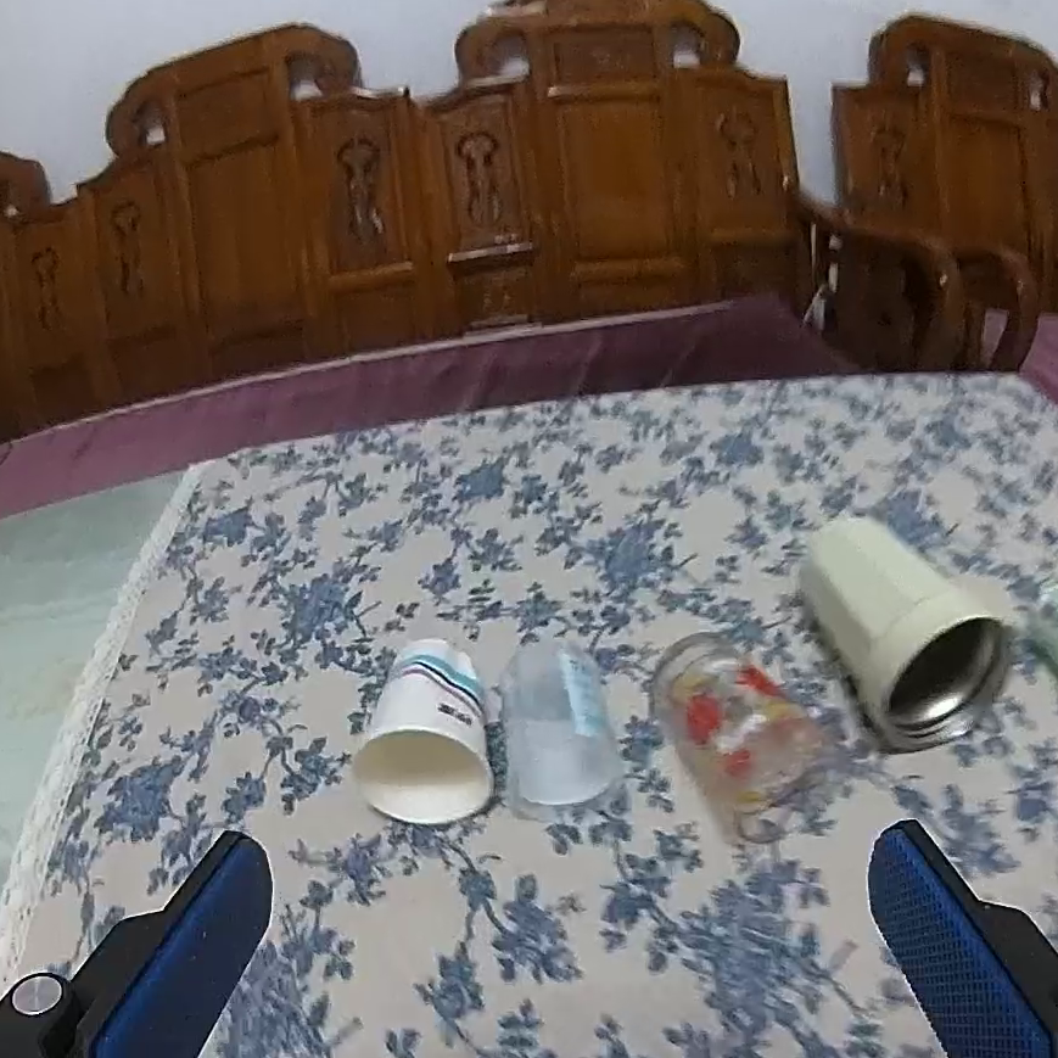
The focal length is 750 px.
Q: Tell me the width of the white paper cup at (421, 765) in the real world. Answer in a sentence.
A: In reality, the white paper cup at (421, 765) is 6.0 cm wide.
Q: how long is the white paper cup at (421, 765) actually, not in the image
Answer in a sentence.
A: The physical length of the white paper cup at (421, 765) comes to roughly 9.8 cm.
